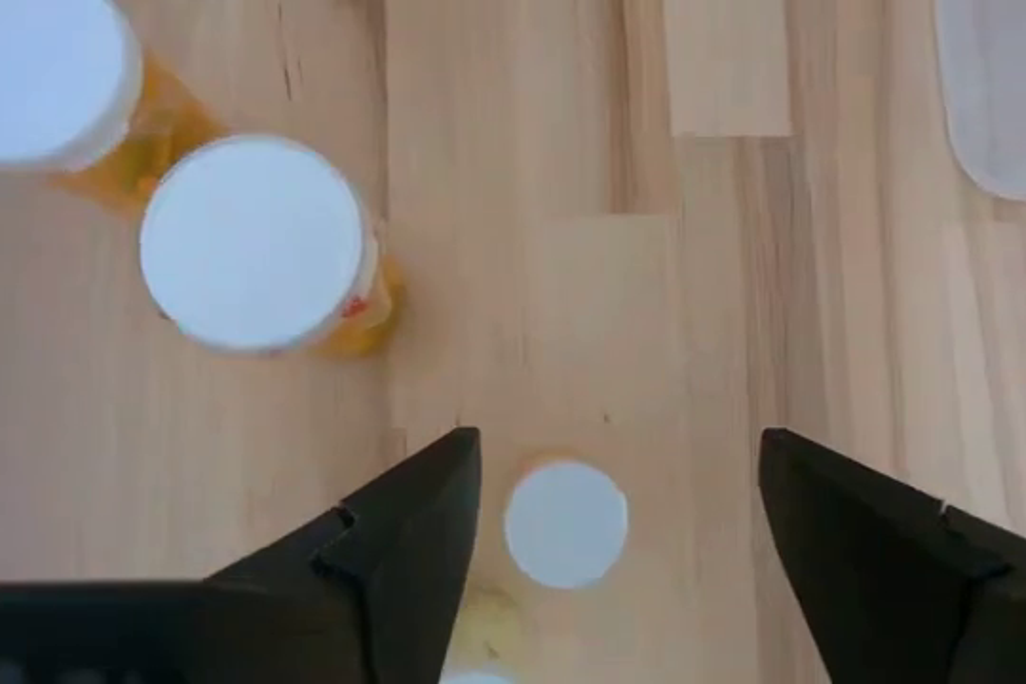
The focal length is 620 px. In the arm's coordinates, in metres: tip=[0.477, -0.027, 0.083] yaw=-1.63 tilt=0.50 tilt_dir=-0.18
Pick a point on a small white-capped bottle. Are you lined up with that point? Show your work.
Small white-capped bottle: at (569, 525)
Where the gripper would land: (586, 442)
Error right in the picture ≈ -0.009 m
Error up in the picture ≈ -0.017 m
Picture right, in the arm's axes = (cos(yaw), sin(yaw)) = (cos(-1.63), sin(-1.63)) = (-0.059, -0.998)
Picture up, in the arm's axes = (-sin(yaw), cos(yaw)) = (0.998, -0.059)
Move = error right * picture right + error up * picture up = -0.009 * (-0.059, -0.998) + (-0.017) * (0.998, -0.059) = (-0.016, 0.010) m
Target = tip + move = (0.477, -0.027) + (-0.016, 0.010) = (0.461, -0.017) m
Distance to move = sqrt((-0.016)^2 + 0.010^2) = 0.019 m
Lined up (within 0.02 m)? 0.019 < 0.02, so yes
